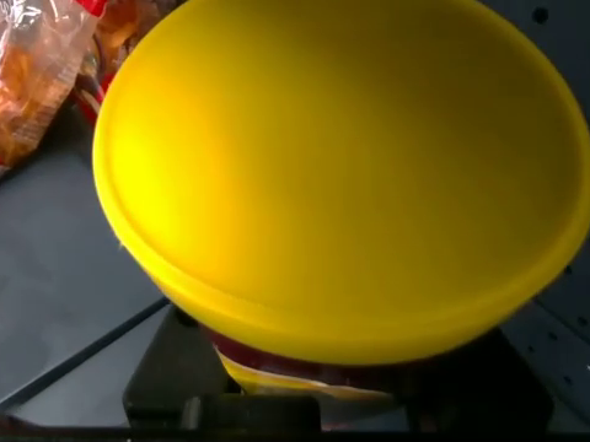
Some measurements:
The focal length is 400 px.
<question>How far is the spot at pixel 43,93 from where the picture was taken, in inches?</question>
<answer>About 12.3 inches</answer>
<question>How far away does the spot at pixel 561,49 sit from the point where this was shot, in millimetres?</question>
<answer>About 168 millimetres</answer>
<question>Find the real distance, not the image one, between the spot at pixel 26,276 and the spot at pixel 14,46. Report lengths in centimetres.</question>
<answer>About 17.0 centimetres</answer>
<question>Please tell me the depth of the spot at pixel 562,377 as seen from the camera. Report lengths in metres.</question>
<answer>About 0.255 metres</answer>
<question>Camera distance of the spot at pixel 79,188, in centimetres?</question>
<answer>About 34.8 centimetres</answer>
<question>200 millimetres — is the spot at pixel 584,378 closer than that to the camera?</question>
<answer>Nope</answer>
